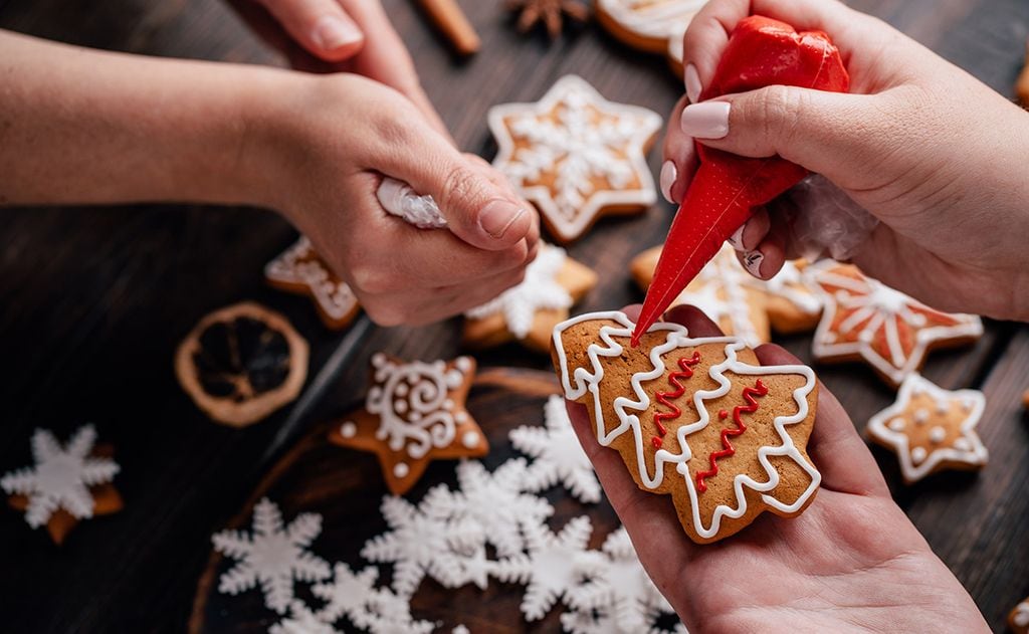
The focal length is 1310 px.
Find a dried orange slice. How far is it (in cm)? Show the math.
Pixel: (242, 364)
Endpoints: (178, 378), (306, 349)
Size in the image = √((306 − 178)² + (378 − 349)²) = 131 px
Actual size ≈ 5.6 cm
Distance = focal length × actual size / size in the image = 1310 × 5.6 / 131 = 56.0 cm
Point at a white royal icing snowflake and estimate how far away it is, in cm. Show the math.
Pixel: (271, 555)
Endpoints: (221, 576), (320, 533)
Size in the image = √((320 − 221)² + (576 − 533)²) = 108 px
Actual size ≈ 4.3 cm
Distance = focal length × actual size / size in the image = 1310 × 4.3 / 108 = 52.2 cm
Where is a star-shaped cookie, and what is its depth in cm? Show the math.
Pixel: (881, 323)
Endpoints: (811, 285), (976, 339)
Size in the image = √((976 − 811)² + (339 − 285)²) = 174 px
Actual size ≈ 7.2 cm
Distance = focal length × actual size / size in the image = 1310 × 7.2 / 174 = 54.2 cm
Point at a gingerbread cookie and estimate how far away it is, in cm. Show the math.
Pixel: (694, 419)
Endpoints: (555, 331), (814, 493)
Size in the image = √((814 − 555)² + (493 − 331)²) = 305 px
Actual size ≈ 10.4 cm
Distance = focal length × actual size / size in the image = 1310 × 10.4 / 305 = 44.7 cm
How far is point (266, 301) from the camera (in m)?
0.57
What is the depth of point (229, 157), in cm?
50.5
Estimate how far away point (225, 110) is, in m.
0.50
